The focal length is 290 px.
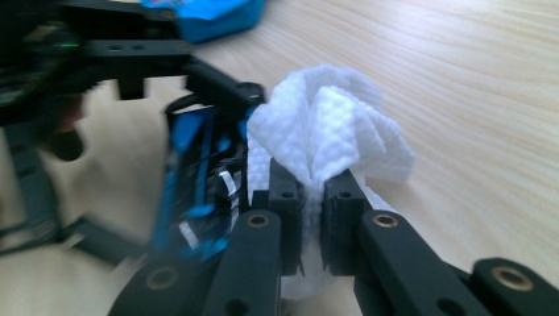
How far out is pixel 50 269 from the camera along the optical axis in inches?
6.94

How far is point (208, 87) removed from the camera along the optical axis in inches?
6.12

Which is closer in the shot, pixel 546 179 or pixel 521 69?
pixel 546 179

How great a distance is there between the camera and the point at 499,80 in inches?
7.00

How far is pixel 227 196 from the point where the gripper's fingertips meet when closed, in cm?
4.0

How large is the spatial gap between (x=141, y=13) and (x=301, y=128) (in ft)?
0.40

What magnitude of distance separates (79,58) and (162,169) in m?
0.09

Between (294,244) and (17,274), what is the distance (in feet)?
0.68

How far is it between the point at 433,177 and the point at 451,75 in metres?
0.08

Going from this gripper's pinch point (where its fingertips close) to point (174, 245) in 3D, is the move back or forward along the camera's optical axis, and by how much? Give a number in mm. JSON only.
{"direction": "forward", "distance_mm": 21}

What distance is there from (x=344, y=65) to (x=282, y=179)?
0.17m

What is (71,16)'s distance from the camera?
0.449 feet

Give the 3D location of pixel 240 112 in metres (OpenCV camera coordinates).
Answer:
(-0.022, -0.025, 0.162)

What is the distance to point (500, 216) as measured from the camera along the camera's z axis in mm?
135

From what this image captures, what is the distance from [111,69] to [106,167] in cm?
10.8

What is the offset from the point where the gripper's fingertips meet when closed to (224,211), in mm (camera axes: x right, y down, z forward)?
(-33, 18, 16)

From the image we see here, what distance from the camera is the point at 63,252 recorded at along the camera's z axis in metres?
0.18

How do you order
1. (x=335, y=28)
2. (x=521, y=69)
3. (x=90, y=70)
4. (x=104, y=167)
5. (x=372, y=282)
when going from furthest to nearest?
(x=335, y=28)
(x=104, y=167)
(x=521, y=69)
(x=90, y=70)
(x=372, y=282)

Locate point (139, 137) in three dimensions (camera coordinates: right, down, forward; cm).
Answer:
(-11.1, -1.6, 22.7)

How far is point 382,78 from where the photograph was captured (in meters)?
0.20

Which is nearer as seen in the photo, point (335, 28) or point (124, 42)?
point (124, 42)

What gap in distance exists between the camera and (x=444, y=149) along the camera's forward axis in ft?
0.53

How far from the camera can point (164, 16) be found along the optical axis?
0.509 feet

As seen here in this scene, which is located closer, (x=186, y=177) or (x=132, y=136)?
(x=186, y=177)

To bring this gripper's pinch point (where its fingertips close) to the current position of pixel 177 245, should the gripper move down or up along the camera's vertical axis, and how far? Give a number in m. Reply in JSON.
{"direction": "down", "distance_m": 0.034}

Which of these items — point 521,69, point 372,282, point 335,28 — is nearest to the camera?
point 372,282

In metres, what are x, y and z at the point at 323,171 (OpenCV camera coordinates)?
(0.013, 0.004, 0.084)
